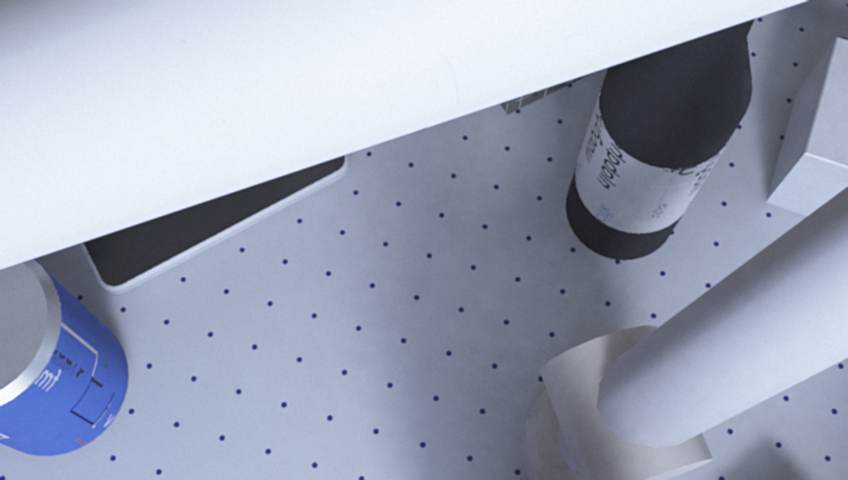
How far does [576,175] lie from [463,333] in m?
0.100

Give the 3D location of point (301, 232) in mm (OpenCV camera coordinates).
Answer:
(-66, -4, 544)

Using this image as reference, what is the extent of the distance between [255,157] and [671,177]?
1.083ft

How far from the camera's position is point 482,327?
0.524m

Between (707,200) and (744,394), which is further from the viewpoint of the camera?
(707,200)

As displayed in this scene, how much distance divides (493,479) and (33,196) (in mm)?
390

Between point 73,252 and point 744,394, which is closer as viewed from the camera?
point 744,394

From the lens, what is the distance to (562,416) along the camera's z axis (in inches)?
16.11

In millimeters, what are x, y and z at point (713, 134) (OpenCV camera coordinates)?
(117, -43, 406)

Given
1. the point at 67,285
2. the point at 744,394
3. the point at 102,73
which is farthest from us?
the point at 67,285

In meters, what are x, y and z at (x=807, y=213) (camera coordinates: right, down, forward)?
(0.207, -0.014, 0.542)

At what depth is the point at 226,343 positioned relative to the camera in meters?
0.522

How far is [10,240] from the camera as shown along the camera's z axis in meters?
0.146

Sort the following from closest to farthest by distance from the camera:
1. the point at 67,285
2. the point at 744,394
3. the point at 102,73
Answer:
1. the point at 102,73
2. the point at 744,394
3. the point at 67,285

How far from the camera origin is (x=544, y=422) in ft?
1.546

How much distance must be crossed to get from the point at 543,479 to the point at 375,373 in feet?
0.341

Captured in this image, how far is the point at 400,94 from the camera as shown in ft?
0.417

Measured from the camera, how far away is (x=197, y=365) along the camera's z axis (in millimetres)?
517

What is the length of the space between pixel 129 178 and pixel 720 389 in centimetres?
24.3

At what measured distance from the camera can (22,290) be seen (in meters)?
0.417

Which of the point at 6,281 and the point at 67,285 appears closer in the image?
the point at 6,281

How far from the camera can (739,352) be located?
0.311m

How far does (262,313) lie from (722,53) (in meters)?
0.272
